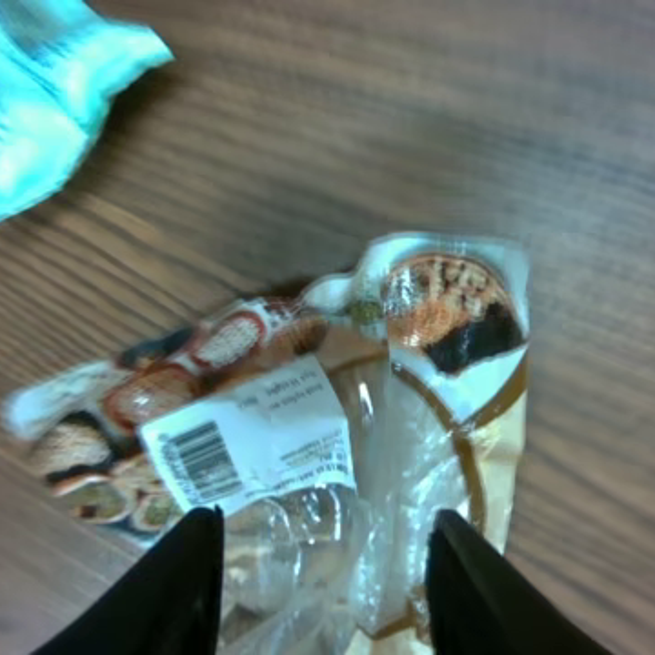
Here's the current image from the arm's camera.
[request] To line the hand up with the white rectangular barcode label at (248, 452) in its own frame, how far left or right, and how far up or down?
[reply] 2.0 cm to the left / 2.2 cm down
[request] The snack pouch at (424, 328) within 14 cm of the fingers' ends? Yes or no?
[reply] yes
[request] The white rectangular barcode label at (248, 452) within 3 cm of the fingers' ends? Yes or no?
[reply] no
